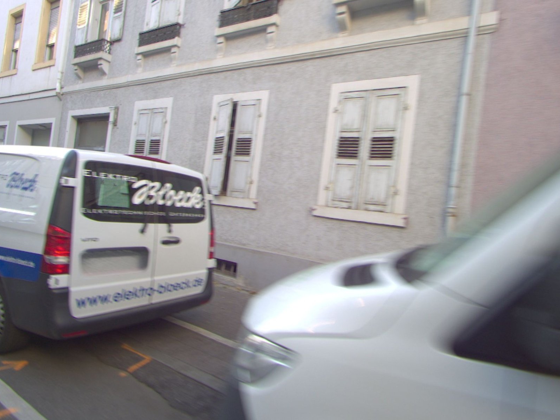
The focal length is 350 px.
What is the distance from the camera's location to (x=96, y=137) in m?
9.82

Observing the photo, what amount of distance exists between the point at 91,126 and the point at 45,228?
8412 mm

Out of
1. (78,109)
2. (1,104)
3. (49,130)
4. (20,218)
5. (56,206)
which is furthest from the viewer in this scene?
(1,104)

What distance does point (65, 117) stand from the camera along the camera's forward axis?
1021cm

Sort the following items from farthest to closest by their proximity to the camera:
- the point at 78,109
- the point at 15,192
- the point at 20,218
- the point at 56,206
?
the point at 78,109 > the point at 15,192 > the point at 20,218 > the point at 56,206

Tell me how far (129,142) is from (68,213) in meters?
6.17

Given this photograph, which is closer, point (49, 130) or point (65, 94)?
point (65, 94)

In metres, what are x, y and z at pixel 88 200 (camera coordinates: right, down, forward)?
(-1.60, -0.07, 2.96)

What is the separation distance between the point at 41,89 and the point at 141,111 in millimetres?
5303

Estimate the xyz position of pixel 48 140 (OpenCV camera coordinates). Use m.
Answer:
(-7.48, -2.13, 11.56)

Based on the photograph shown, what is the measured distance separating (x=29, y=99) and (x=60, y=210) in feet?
36.9

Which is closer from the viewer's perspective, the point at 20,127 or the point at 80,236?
the point at 80,236

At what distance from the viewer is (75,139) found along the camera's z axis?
10214mm

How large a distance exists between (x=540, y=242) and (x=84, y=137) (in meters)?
11.4

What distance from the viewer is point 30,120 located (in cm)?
1134

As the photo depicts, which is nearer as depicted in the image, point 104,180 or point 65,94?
point 104,180

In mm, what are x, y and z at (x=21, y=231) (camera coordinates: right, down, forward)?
(-2112, 175, 2919)

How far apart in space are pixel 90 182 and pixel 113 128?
6703 millimetres

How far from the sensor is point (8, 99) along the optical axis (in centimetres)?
1237

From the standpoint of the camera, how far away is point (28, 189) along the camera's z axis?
3052mm

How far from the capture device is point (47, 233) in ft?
8.99

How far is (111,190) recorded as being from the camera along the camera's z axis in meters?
3.02

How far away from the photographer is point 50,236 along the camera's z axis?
2.71m
